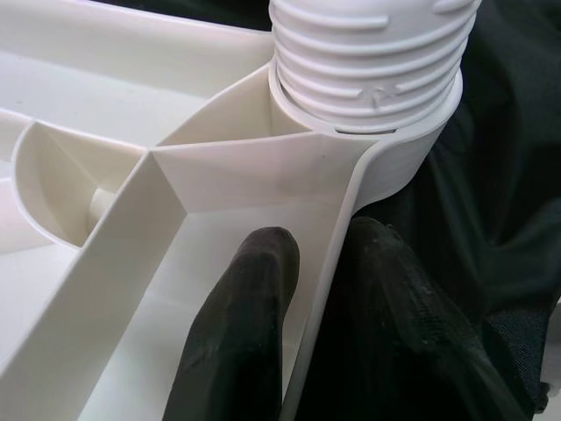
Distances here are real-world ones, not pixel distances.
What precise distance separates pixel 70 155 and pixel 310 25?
0.104 metres

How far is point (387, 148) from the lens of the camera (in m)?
0.091

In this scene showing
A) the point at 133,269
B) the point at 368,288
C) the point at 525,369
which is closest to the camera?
the point at 368,288

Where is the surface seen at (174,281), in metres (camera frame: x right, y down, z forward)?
(-0.038, 0.026, 0.126)

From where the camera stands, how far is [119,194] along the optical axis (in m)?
0.109

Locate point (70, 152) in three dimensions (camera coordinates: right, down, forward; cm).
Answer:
(-7.9, -2.1, 13.1)

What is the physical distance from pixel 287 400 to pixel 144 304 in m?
0.078

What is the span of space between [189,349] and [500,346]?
82mm

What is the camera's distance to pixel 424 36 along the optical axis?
0.074m

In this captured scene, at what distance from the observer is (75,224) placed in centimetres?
13.0

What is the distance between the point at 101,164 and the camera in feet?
0.435

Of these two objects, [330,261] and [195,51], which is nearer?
[330,261]

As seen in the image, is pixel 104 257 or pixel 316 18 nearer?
pixel 316 18

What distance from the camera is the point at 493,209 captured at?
0.114 m

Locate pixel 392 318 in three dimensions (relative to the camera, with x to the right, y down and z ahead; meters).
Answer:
(0.019, 0.019, 0.062)

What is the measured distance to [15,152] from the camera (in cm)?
11.8

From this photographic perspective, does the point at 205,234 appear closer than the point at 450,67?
No

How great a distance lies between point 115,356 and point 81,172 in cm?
6.9

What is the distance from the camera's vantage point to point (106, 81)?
0.176 meters

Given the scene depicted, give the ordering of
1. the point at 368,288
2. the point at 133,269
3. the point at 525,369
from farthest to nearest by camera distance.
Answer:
the point at 133,269 > the point at 525,369 > the point at 368,288

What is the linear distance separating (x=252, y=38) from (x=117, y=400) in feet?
0.420

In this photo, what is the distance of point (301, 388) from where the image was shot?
0.210ft
